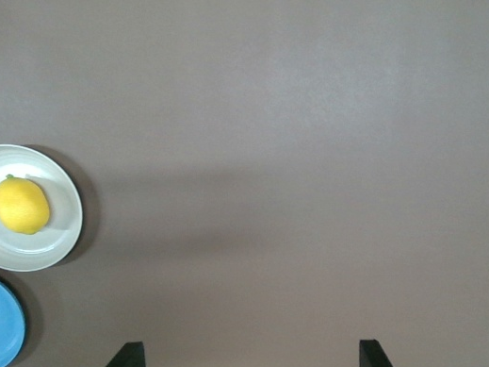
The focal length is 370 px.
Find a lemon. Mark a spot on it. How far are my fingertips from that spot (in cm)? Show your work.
Where the fingertips would meet: pixel (253, 345), depth ≈ 16.4 cm
Lemon: pixel (21, 207), depth ≈ 51.6 cm
Ahead = object depth − fingertip depth = 51.6 − 16.4 = 35.2 cm
Right of the fingertips ≈ -35.5 cm
Down from the fingertips ≈ -6.8 cm
Straight-line distance = √(ahead² + right² + down²) = √(35.2² + (-35.5)² + (-6.8)²) = 50.5 cm
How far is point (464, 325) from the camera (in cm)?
65.5
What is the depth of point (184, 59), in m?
0.536
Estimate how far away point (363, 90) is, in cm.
55.5
